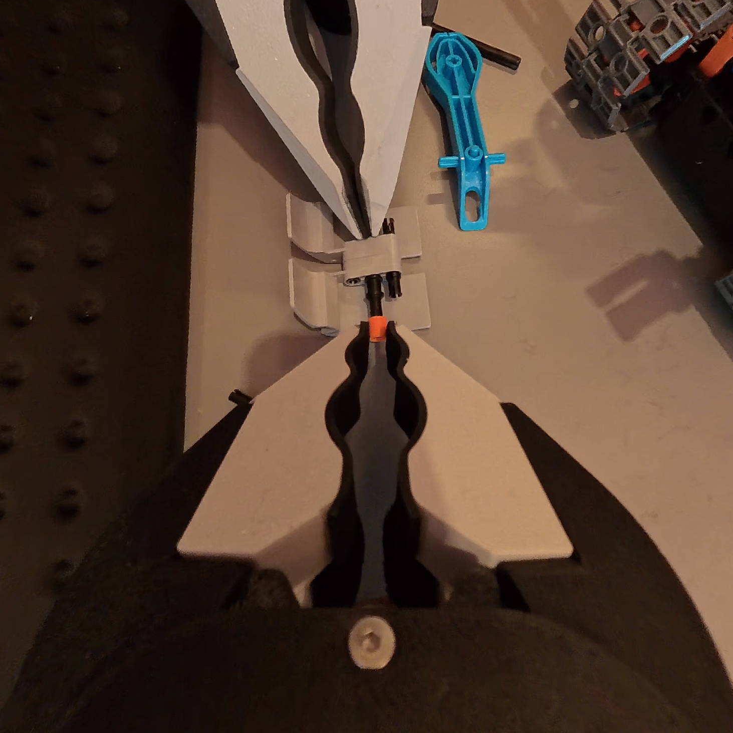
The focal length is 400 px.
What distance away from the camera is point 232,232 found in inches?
6.88

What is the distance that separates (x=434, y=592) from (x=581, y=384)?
3.78 inches

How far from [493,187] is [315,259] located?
86 mm

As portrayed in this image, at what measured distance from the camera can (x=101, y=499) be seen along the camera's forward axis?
0.13 meters

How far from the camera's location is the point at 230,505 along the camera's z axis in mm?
71

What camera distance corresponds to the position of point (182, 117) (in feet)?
0.58

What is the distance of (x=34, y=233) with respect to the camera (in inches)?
6.03

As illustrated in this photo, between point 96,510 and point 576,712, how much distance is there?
14.1cm

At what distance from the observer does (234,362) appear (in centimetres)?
16.2

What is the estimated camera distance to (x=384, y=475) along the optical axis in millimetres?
152

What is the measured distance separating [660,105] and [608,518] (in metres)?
0.18

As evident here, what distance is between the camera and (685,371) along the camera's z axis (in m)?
0.16

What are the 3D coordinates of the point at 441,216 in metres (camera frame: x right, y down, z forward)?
(0.033, -0.065, 0.175)

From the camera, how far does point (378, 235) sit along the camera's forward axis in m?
0.17

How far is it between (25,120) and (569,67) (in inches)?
9.02

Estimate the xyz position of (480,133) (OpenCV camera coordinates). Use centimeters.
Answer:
(4.8, -9.8, 16.6)

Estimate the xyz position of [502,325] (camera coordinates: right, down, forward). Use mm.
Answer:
(56, -17, 163)

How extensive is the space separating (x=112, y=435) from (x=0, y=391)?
42mm
